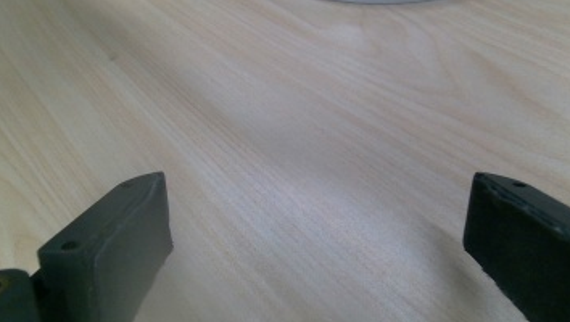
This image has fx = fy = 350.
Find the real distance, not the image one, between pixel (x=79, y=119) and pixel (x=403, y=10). 6.5 inches
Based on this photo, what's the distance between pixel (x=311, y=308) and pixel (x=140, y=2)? 7.7 inches
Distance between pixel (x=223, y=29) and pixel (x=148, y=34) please 1.7 inches
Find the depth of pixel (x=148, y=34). 7.5 inches
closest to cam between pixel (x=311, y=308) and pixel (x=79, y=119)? Pixel (x=311, y=308)
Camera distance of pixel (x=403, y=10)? 6.6 inches
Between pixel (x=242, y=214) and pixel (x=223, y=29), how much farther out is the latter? 2.1 inches
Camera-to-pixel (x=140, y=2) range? 8.2 inches
